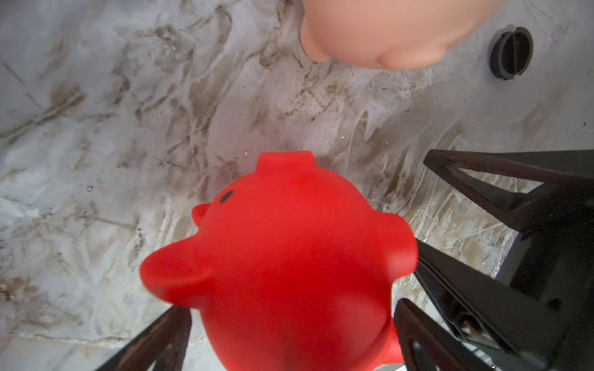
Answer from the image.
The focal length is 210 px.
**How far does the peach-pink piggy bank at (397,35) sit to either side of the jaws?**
It comes to 42 mm to the right.

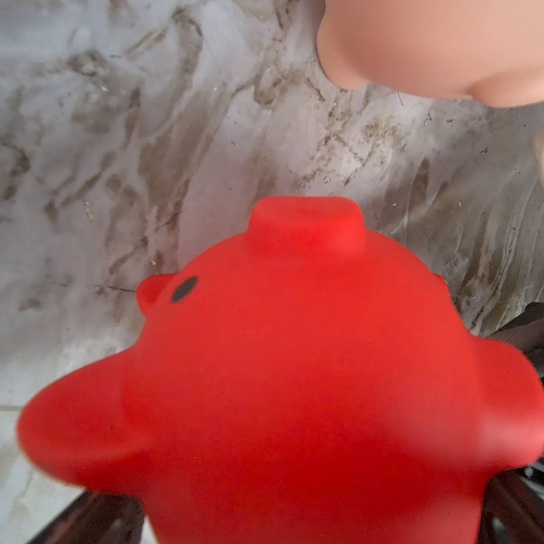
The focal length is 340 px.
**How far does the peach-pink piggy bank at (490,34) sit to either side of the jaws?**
It comes to 44 mm to the right.

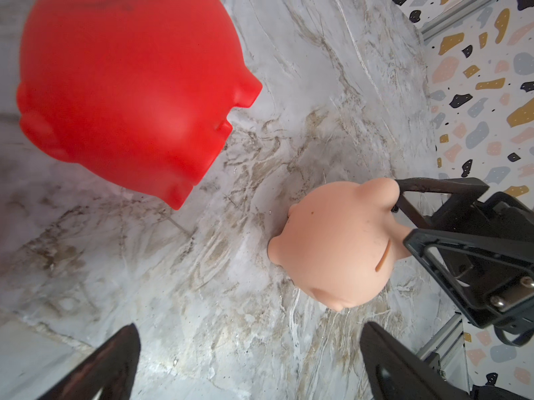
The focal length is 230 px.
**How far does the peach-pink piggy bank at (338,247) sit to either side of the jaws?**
It comes to 70 mm to the right.

